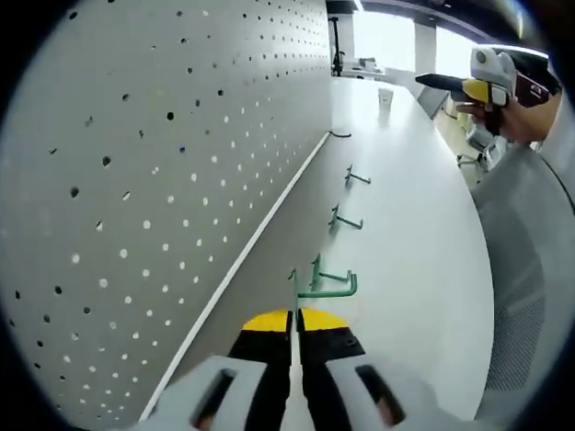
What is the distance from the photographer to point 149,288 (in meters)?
0.112

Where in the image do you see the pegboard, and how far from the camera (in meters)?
(159, 178), 0.108 meters

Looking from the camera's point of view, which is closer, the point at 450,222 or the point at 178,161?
the point at 178,161

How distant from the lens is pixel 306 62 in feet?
0.800

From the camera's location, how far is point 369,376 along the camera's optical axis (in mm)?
43

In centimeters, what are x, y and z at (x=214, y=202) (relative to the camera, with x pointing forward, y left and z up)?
(16.6, 6.5, 1.2)

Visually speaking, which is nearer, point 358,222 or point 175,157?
point 175,157

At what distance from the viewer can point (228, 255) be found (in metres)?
0.205

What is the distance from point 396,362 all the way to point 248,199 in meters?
0.235

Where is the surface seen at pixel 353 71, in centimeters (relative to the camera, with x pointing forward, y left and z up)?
(254.2, -112.9, 251.0)

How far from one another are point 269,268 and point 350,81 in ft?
5.548

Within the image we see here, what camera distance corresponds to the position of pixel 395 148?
39.3 centimetres

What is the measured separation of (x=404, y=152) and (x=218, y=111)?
0.416m

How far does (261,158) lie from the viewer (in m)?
0.218

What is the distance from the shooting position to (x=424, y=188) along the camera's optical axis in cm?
28.7

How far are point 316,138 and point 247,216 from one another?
25.3 centimetres

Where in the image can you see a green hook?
(328, 294)

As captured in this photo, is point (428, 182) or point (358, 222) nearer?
point (358, 222)

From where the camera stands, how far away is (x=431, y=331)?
136 millimetres
